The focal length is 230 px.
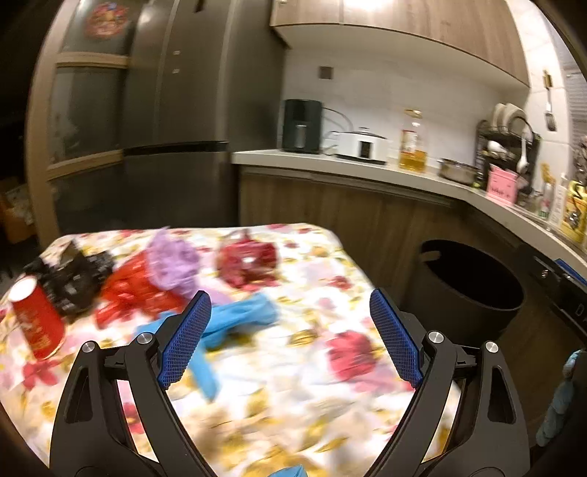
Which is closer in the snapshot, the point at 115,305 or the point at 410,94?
the point at 115,305

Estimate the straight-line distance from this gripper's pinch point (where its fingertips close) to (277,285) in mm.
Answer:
219

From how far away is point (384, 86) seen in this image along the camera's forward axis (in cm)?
107.8

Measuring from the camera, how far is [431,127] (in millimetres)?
1086

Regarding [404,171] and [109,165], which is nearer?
[404,171]

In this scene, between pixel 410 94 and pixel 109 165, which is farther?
pixel 410 94

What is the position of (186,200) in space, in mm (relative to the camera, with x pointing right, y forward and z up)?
(-464, 916, 150)

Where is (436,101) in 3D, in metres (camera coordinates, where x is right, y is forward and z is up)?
(0.922, 1.004, 0.840)

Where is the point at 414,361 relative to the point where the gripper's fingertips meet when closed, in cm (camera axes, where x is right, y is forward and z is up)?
(4.4, -7.0, -1.0)

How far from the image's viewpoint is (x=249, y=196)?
978mm

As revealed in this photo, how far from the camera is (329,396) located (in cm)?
17.6

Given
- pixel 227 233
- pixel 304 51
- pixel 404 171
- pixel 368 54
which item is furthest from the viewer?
pixel 304 51

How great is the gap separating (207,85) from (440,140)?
1.34 metres

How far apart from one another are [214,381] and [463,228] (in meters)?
0.96

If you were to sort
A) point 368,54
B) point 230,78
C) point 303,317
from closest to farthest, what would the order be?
point 303,317
point 230,78
point 368,54

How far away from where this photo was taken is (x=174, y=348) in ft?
0.22

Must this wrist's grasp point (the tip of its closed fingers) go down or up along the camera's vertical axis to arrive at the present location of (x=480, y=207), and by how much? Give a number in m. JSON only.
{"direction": "up", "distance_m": 0.123}

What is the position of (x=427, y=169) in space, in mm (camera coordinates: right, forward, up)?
(848, 1164, 398)

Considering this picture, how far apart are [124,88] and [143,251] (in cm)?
127.3

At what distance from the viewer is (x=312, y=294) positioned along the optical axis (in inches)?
13.12

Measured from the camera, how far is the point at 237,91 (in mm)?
798

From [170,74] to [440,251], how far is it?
1184 millimetres

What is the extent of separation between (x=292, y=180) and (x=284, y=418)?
32.92 inches

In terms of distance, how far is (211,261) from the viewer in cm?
37.9

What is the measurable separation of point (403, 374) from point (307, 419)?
0.490 ft

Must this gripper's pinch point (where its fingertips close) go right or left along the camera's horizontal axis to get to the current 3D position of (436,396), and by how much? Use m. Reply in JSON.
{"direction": "right", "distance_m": 0.043}

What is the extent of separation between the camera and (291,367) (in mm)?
205
